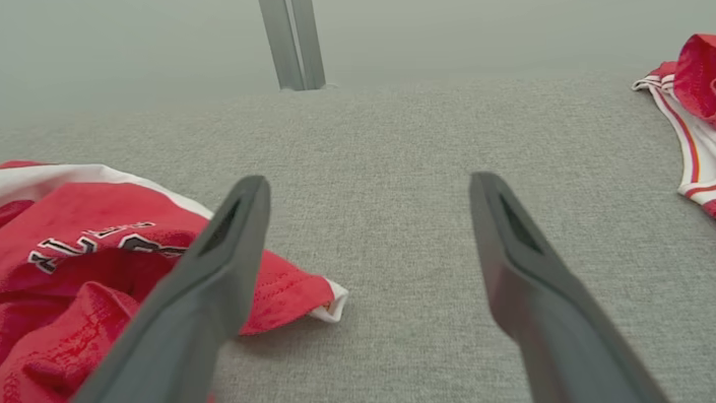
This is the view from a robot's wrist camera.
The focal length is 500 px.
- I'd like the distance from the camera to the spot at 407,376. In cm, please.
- It's about 21.7 cm away.
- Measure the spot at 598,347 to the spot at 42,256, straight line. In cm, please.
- approx 20.8 cm
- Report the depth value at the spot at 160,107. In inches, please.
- Depth: 18.6 in.
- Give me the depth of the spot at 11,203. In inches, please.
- 9.5 in or so.
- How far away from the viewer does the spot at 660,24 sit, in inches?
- About 27.0 in from the camera.
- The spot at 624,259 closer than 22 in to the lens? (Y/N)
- Y
